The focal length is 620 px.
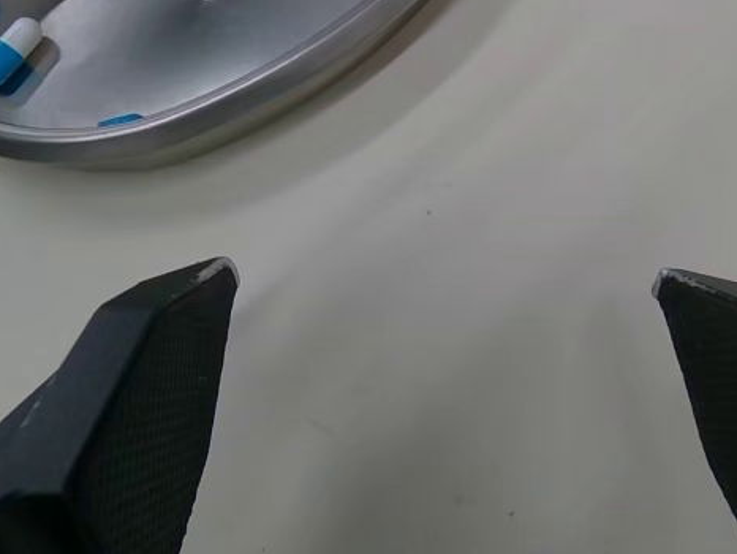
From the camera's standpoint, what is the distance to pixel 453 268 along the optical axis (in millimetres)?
132

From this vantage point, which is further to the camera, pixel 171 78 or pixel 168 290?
pixel 171 78

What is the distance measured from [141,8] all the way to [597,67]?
12.2cm

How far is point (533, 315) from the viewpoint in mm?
125

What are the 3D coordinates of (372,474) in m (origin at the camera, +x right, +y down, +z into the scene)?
(0.001, 0.036, 0.117)

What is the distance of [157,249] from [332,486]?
66 mm

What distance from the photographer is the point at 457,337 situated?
0.413ft

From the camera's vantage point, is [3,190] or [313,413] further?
[3,190]

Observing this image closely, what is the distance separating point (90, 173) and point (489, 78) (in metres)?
0.10

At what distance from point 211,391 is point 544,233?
0.08m

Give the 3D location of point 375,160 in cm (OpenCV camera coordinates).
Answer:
(0.2, -2.7, 14.4)

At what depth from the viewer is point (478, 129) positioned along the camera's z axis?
0.14 meters

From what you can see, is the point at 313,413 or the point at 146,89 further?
the point at 146,89

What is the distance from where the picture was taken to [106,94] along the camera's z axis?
6.28 inches

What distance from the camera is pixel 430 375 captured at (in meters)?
0.12

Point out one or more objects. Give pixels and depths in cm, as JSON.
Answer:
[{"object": "kidney dish", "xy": [370, 8], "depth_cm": 14.0}, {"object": "blue-white capsules", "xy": [10, 53], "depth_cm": 16.2}]

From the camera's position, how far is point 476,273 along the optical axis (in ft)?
0.43

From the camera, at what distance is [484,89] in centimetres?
14.6
